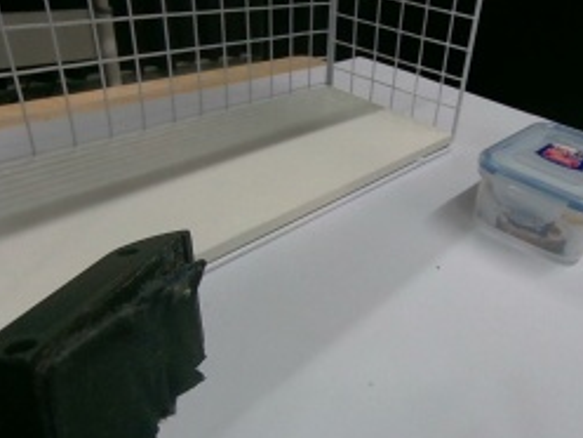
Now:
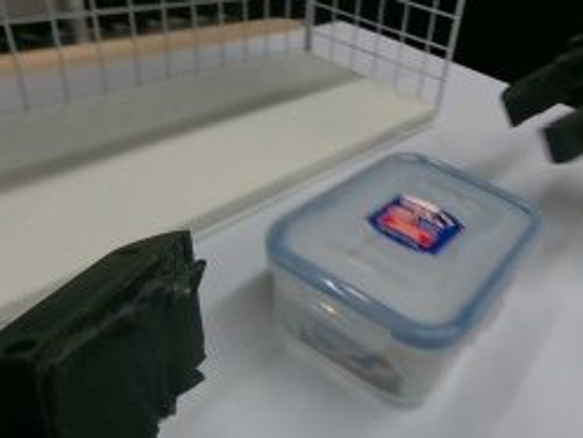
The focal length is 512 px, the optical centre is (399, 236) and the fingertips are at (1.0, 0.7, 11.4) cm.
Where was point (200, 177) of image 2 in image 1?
[231, 203]
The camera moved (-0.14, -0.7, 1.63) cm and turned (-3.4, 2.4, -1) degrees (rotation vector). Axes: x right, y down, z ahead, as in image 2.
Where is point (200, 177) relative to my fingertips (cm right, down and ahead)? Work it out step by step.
Same point in image 1: (231, 203)
Lens distortion: small
With the camera's turn undone = (231, 203) rotated by (3.4, -2.4, 1) degrees = (207, 168)
Parallax in y = 168 - 177 = -9 px, too small to triangulate
Estimated depth ≈ 29.4 cm
Right of the camera = (x - centre x) × depth / focal length = (200 - 399) × 29.4 / 512 = -11.4 cm
Down from the camera = (y - centre y) × depth / focal length = (177 - 236) × 29.4 / 512 = -3.4 cm
From the fingertips = (right, down, depth) - fingertips = (-11.4, -3.4, 29.4) - (1.0, 0.7, 11.4) = (-12.4, -4.1, 18.0) cm
Would closing now pinch that exact spot? no
